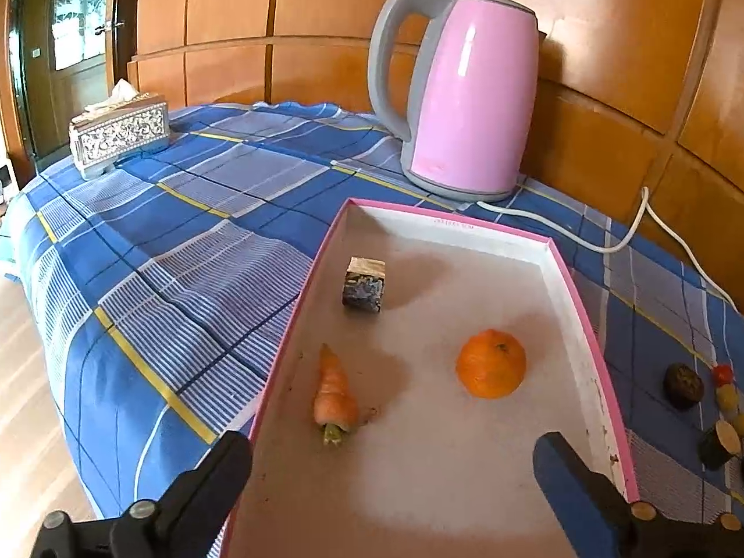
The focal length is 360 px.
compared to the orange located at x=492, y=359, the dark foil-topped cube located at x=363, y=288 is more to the left in this shot.
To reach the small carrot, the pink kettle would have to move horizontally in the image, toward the left.
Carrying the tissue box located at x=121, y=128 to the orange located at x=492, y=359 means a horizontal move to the right in the frame.
